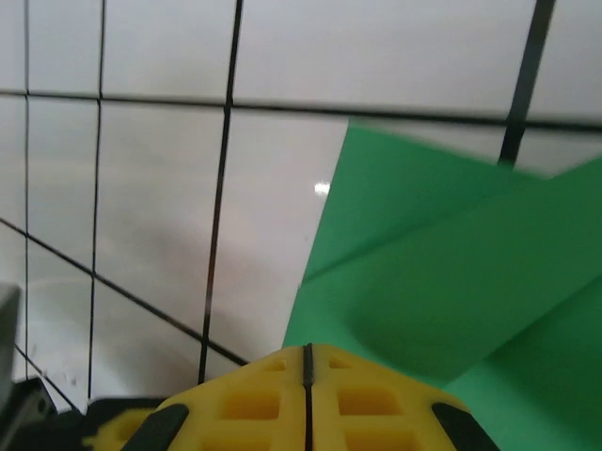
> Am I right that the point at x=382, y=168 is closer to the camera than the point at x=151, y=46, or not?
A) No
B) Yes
B
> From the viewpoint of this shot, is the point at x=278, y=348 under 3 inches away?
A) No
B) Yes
A
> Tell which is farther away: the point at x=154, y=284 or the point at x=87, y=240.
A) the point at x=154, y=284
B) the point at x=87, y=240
B
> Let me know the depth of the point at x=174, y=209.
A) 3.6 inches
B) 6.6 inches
B
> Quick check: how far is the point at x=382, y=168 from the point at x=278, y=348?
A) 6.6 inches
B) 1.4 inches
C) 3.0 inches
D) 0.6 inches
C
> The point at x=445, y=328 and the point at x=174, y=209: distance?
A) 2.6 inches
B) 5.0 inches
B
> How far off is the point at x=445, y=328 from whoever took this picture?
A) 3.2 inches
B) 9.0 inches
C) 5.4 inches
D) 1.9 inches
A
